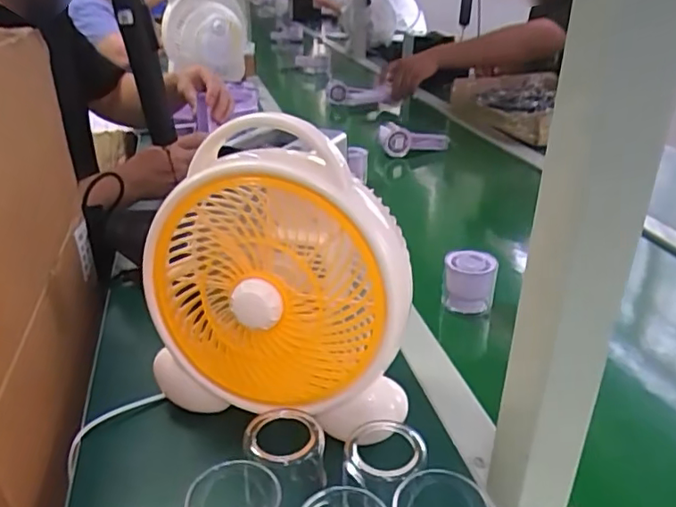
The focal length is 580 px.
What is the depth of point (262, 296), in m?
0.409
